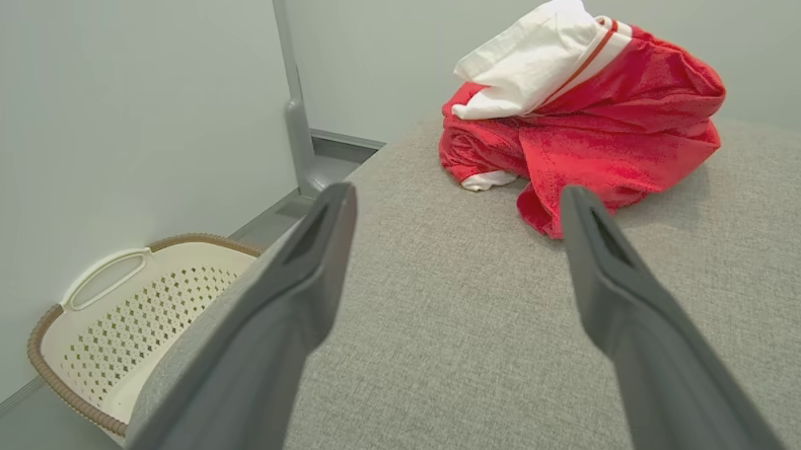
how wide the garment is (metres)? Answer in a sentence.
The garment has a width of 0.181 m.
